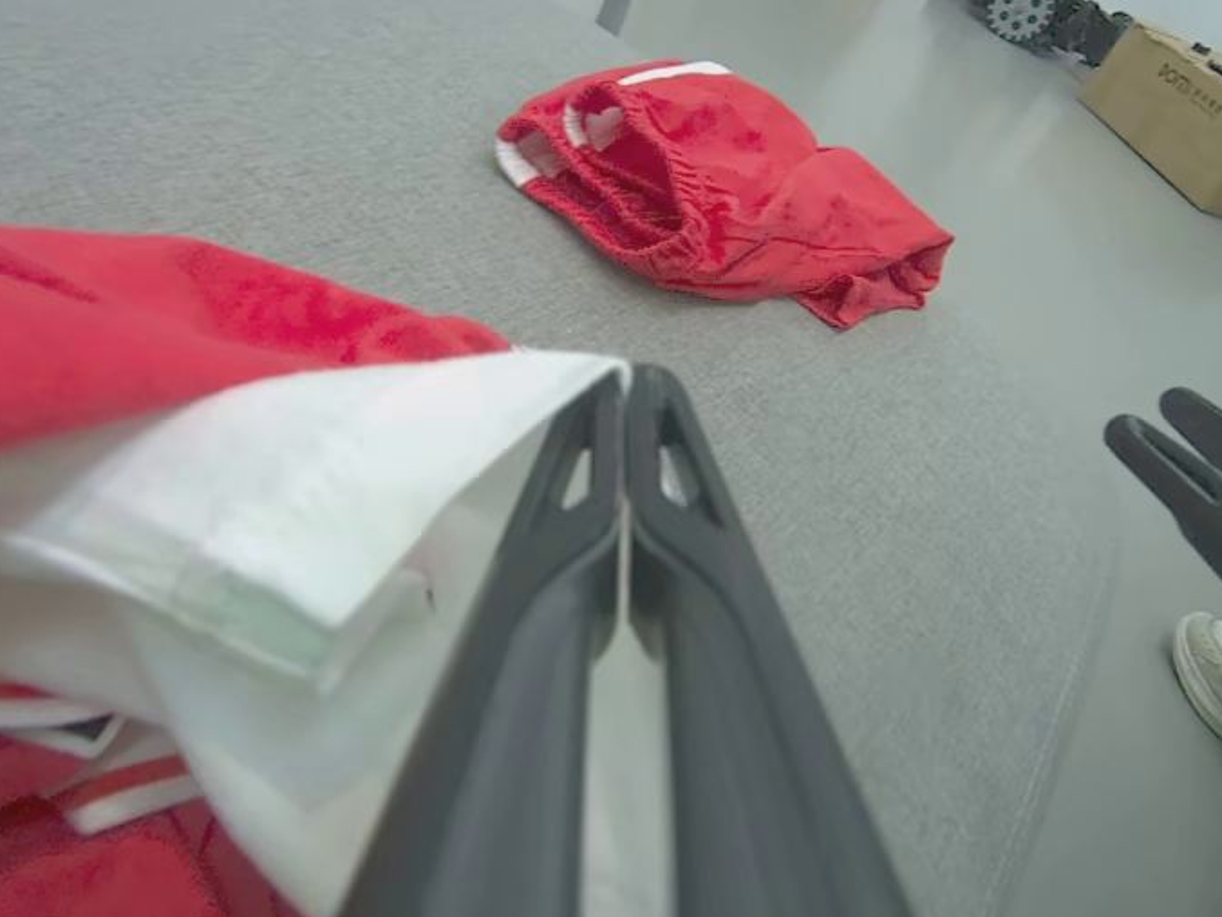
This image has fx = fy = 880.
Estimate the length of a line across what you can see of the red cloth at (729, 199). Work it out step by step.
Actual size ≈ 18.3 cm
Opposite edges: (555, 91), (900, 306)
Size in pixels = √((900 - 555)² + (306 - 91)²) = 407 px
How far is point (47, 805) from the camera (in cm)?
14.5
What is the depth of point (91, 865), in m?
0.143
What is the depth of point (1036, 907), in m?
0.602
